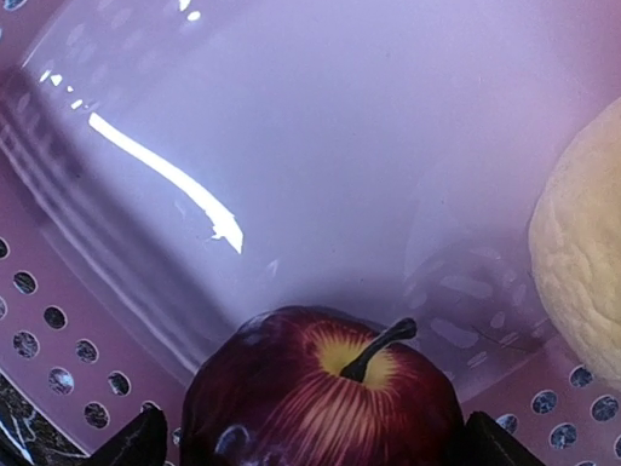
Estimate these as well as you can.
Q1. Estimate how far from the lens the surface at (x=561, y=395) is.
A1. That's 10.4 centimetres.

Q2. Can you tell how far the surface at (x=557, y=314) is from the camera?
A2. Its depth is about 7.4 centimetres.

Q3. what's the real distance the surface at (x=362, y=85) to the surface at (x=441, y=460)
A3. The distance is about 9.1 centimetres.

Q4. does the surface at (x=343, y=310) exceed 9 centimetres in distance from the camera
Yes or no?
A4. yes

